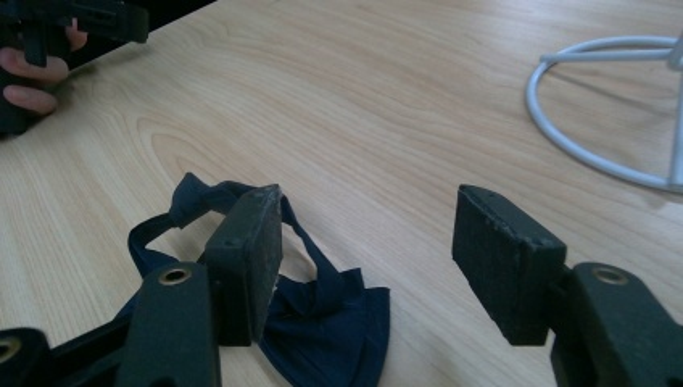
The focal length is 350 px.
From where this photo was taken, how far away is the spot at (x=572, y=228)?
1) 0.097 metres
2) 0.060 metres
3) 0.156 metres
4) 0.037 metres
3

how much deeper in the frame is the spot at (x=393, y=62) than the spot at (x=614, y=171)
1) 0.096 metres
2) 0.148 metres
1

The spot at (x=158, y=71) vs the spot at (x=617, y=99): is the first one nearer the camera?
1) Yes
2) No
2

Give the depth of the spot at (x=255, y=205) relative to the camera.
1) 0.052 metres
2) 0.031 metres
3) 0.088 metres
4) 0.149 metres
3

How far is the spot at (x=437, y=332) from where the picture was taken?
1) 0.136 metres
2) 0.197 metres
1

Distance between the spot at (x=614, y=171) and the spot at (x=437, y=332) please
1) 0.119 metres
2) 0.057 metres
1

